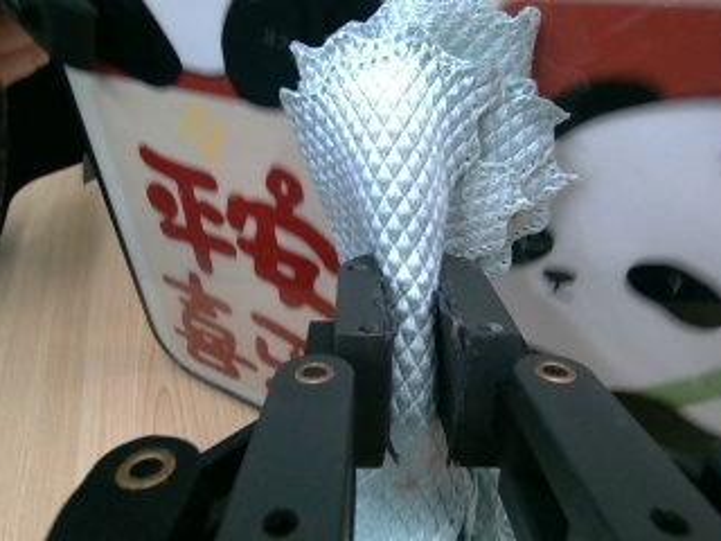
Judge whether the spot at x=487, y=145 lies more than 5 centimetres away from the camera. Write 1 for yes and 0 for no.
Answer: 1
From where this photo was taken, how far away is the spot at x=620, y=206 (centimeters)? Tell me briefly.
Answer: Roughly 10.2 centimetres from the viewpoint.
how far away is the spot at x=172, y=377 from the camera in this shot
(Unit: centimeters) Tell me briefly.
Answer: Close to 26.8 centimetres.
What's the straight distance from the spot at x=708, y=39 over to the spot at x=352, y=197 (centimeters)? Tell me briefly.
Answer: Just about 6.6 centimetres.
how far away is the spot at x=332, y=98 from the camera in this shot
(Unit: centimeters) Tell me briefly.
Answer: I'd estimate 9.0 centimetres.
